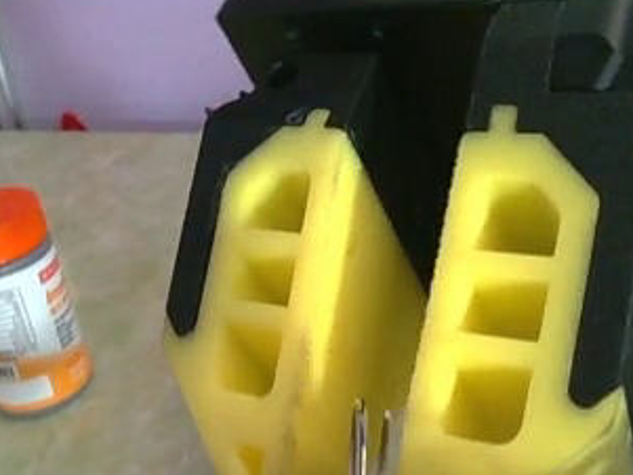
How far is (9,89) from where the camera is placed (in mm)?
888

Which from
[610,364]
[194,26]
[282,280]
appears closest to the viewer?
[610,364]

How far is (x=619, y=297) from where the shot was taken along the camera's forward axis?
9.6 centimetres

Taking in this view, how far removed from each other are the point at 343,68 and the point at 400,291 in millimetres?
38

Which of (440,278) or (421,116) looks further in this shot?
(421,116)

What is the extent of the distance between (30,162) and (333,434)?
27.65 inches

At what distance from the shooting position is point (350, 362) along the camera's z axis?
0.122 meters

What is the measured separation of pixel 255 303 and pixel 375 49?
46mm

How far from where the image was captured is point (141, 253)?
57.9 cm

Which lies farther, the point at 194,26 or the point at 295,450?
the point at 194,26

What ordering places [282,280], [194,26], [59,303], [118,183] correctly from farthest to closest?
[194,26] → [118,183] → [59,303] → [282,280]

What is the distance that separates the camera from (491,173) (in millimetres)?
108

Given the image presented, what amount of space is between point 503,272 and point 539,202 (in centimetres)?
1.1

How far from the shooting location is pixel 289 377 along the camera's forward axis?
0.114 meters

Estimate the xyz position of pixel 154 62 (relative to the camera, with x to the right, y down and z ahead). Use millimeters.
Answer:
(-160, -174, 823)

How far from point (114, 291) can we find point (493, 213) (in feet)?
1.491

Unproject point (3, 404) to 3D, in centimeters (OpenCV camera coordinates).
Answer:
(-15.9, 8.5, 42.6)

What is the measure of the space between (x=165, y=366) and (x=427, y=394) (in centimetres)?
36.9

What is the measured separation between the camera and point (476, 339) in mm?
103

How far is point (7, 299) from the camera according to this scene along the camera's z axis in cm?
39.6

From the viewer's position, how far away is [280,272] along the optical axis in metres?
0.122

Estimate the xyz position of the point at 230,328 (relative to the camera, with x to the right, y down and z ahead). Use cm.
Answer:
(-1.2, 1.3, 12.1)
